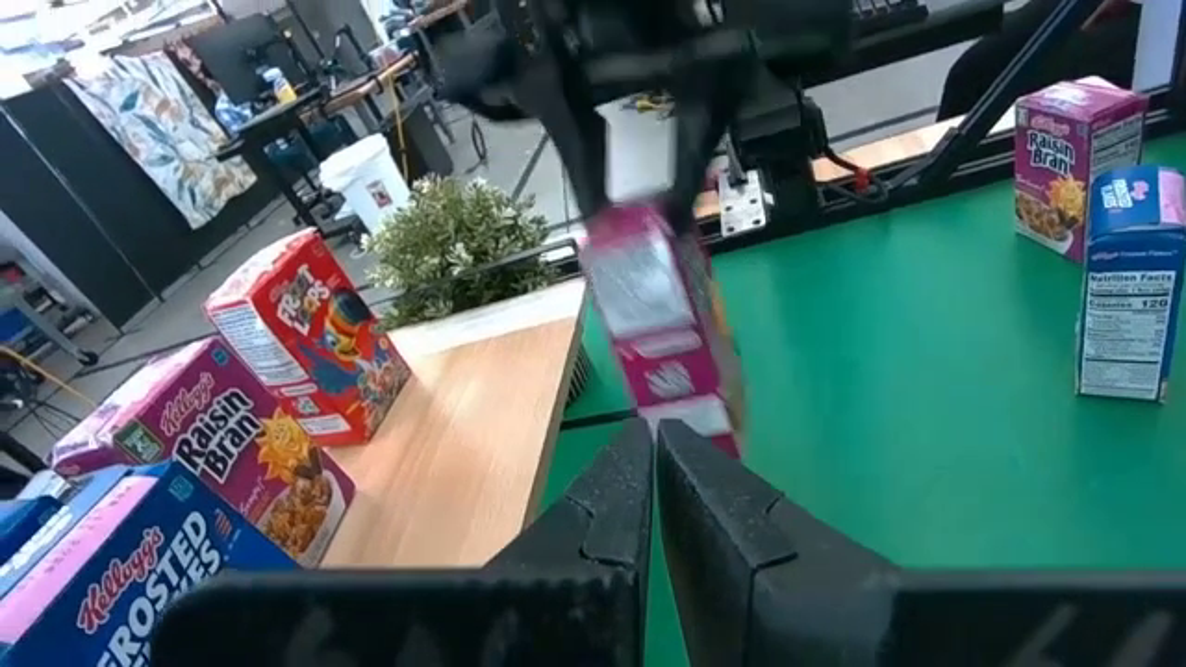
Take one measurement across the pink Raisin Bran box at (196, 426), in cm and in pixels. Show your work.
Actual span ≈ 12.7 cm
Edge pixels: (111, 395), (352, 485)
Span in the image = sqrt((352 - 111)^2 + (485 - 395)^2) = 257 px
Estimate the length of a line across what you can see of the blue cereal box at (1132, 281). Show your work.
Actual span ≈ 13.9 cm
Edge pixels: (1122, 398), (1143, 165)
Span in the image = sqrt((1143 - 1122)^2 + (398 - 165)^2) = 234 px
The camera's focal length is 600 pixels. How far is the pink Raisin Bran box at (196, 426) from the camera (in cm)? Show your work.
Distance from the camera = focal length * actual span / span in the image = 600 * 12.7 / 257 = 29.6 cm
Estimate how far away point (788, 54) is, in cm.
25.7
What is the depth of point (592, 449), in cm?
52.2
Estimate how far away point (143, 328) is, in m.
3.877
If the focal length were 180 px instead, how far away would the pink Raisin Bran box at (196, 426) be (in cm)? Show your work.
Distance from the camera = focal length * actual span / span in the image = 180 * 12.7 / 257 = 8.9 cm
